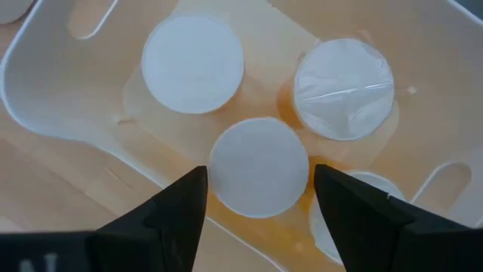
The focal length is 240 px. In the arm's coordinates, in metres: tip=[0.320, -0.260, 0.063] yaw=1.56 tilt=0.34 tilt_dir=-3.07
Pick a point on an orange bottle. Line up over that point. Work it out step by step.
Orange bottle: at (259, 168)
Where the gripper would land: (262, 176)
Offset right in the picture ~ -0.002 m
Offset up in the picture ~ 0.005 m
Picture right, in the arm's axes = (cos(yaw), sin(yaw)) = (cos(1.56), sin(1.56)) = (0.011, 1.000)
Picture up, in the arm's axes = (-sin(yaw), cos(yaw)) = (-1.000, 0.011)
Move = offset right * picture right + offset up * picture up = -0.002 * (0.011, 1.000) + 0.005 * (-1.000, 0.011) = (-0.005, -0.002) m
New position = tip + move = (0.320, -0.260) + (-0.005, -0.002) = (0.315, -0.262) m
Length of the move = sqrt((-0.005)**2 + (-0.002)**2) = 0.005 m
Lined up before the move (within 0.02 m)? 0.005 < 0.02, so yes
